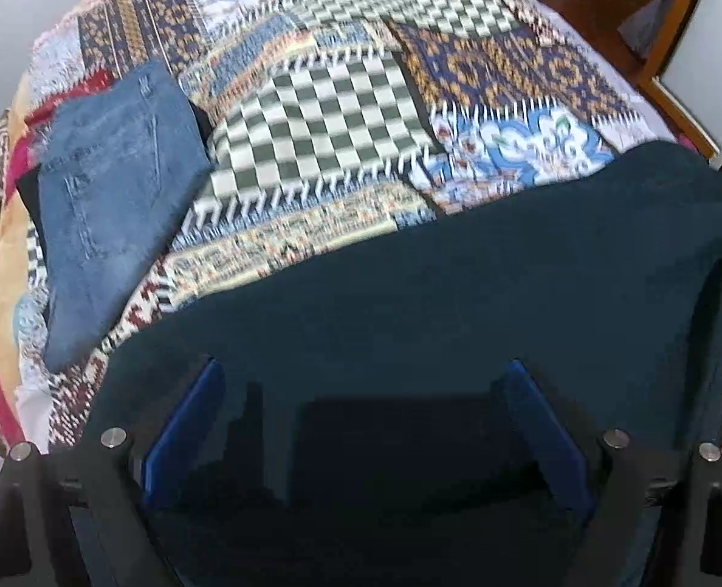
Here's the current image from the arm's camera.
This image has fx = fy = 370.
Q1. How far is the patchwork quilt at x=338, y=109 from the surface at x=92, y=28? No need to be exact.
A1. 20 inches.

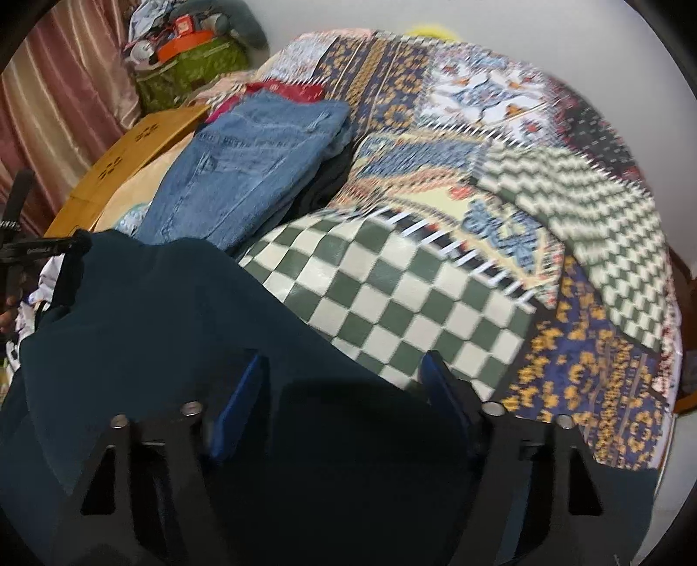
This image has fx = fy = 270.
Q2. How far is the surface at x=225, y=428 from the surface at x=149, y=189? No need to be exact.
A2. 16 inches.

